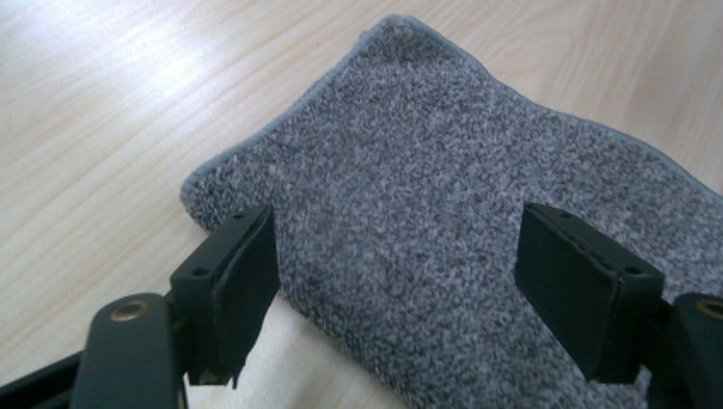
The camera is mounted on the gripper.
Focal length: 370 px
(1) Quick one: depth of the grey rectangular pile-fabric towel at (444, 222)? Roughly is fine.
Solution: 6 inches
(2) Depth reading at point (642, 31)? Roughly is fine.
Solution: 9 inches
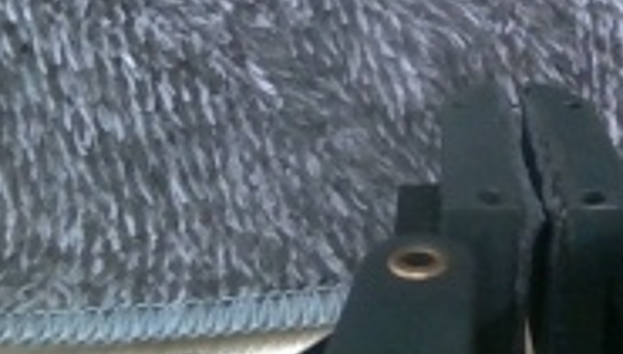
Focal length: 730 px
(3) Quick one: depth of point (223, 8)? Roughly is fine.
Solution: 4 inches
(4) Depth reading at point (530, 123)? Roughly is fine.
Solution: 3 inches
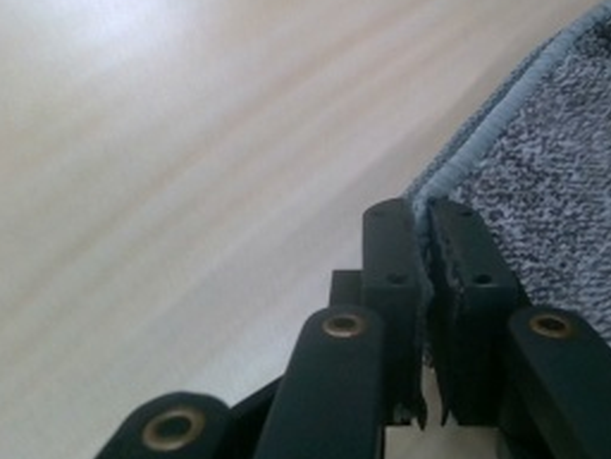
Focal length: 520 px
(5) Quick one: depth of point (292, 292)? Roughly is fine.
Solution: 6 inches
(6) Depth reading at point (77, 1)? Roughly is fine.
Solution: 8 inches
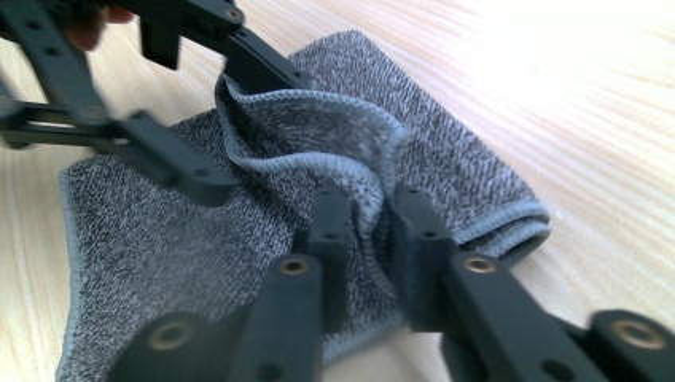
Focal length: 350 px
(7) Quick one: depth of point (546, 155)? Roughly is fine.
Solution: 6 inches
(8) Depth reading at the grey towel at (444, 150)? Roughly is fine.
Solution: 6 inches
